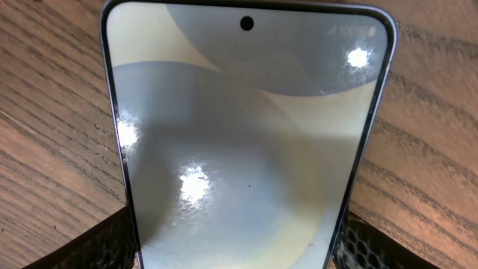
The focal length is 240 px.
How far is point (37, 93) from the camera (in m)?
0.08
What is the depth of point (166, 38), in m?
0.06
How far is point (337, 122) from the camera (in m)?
0.07
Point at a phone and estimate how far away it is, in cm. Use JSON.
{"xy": [246, 78], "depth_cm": 6.3}
